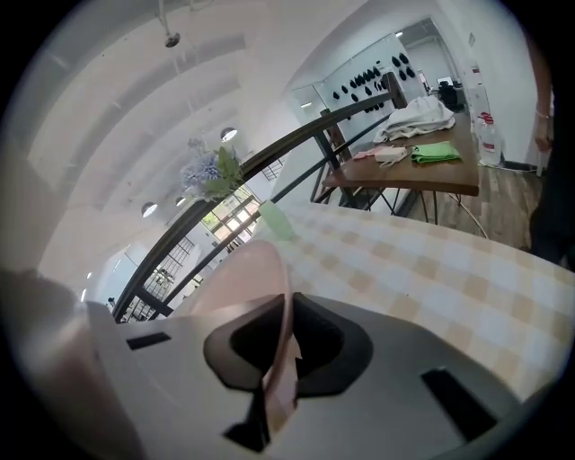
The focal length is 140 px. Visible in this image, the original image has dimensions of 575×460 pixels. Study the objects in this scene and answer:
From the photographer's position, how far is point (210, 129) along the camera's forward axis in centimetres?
384.3

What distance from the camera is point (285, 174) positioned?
2.18 metres

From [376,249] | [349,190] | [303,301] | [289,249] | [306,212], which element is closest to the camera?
[303,301]

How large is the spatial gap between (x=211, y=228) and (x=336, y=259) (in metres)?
7.81

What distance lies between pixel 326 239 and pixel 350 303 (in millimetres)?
155

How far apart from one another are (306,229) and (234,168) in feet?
0.77

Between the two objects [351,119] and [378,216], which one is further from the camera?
[351,119]

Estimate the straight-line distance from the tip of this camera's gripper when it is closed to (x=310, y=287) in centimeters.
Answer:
13.1

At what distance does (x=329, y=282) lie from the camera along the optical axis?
209 millimetres

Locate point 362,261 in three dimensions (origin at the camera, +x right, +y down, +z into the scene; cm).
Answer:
(11.5, 5.3, 20.0)

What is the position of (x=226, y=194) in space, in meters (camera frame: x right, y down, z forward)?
(-0.139, -0.075, 0.276)

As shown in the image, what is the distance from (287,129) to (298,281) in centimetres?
424.8

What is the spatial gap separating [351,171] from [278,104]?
368.5 centimetres

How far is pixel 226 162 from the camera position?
8.98 inches

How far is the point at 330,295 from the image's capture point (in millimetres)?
191

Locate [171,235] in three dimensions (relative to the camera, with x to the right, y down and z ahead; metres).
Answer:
(-0.549, 0.032, 0.508)

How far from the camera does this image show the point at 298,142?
2.165 ft

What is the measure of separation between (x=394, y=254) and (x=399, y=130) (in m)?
0.76

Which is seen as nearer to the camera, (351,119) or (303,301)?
(303,301)

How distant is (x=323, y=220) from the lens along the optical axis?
36.0 centimetres

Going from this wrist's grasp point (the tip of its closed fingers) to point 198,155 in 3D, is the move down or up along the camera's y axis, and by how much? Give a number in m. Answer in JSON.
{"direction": "up", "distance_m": 0.190}

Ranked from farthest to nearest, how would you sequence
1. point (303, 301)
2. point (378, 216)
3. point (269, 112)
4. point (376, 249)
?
point (269, 112)
point (378, 216)
point (376, 249)
point (303, 301)

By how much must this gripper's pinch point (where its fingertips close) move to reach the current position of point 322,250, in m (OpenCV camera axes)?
(0.073, -0.009, 0.172)

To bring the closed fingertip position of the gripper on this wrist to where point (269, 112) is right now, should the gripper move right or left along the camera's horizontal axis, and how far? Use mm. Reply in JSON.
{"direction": "left", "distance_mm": 576}

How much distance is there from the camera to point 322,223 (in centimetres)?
35.6

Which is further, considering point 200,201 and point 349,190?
point 349,190

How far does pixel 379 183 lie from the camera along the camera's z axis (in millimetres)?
385
